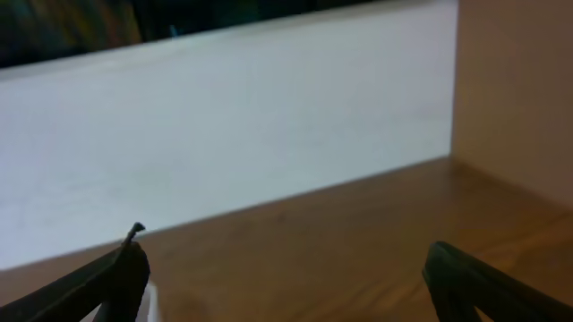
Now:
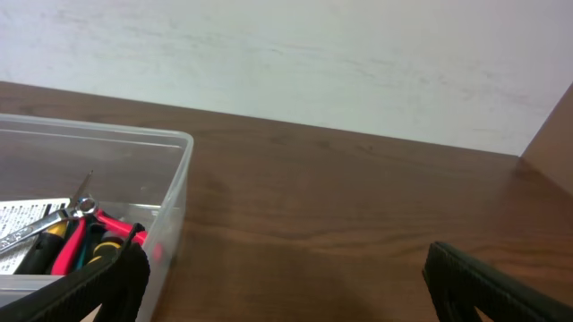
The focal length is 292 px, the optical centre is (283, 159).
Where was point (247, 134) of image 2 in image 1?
[211, 236]
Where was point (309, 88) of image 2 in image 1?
[250, 172]
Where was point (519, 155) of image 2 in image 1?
[448, 154]
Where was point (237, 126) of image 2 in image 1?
[200, 231]
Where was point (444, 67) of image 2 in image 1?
[353, 113]
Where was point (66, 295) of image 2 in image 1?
on the gripper
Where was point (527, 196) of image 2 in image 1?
[464, 193]
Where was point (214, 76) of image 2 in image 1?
[163, 195]
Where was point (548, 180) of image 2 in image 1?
[477, 169]
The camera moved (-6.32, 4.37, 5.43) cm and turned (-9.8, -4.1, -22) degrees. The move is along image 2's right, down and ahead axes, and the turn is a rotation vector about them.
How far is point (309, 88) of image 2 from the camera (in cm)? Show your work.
Match in image 1: (250, 172)
Lens distortion: small
Without the rotation = (250, 172) rotated by (9.8, 4.1, 22) degrees = (277, 114)
Parallax in x = 277 - 309 = -32 px
Pixels from centre = 277 - 283 = -6 px
Depth = (focal length * move right - pixels from centre * move ahead) / parallax = (292 * (-6.32) - (-6) * 5.43) / (-32) = (-1845.44 - (-32.58)) / (-32) = -1812.86 / (-32) = 56.7 cm
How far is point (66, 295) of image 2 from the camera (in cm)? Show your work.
Match in image 1: it moves with the camera, so can't triangulate
Depth by eye: about 6.1 cm
